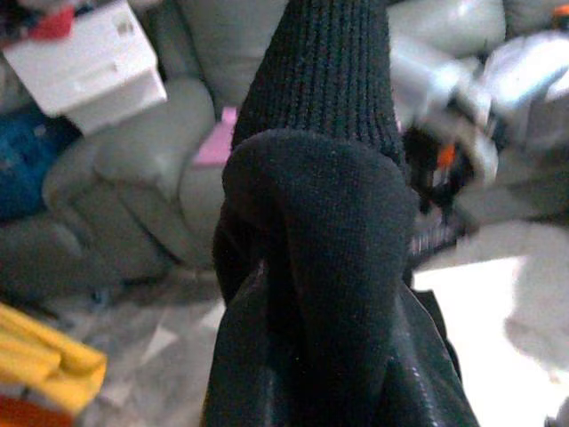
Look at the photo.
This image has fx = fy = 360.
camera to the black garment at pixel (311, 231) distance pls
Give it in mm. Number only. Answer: 56
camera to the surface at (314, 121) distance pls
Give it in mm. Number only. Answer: 64
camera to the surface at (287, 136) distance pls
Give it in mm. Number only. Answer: 63
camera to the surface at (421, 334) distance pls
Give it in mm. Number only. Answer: 65
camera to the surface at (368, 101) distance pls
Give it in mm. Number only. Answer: 66
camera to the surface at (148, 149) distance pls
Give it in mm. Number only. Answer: 955
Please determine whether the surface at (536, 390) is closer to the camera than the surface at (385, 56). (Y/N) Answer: N.
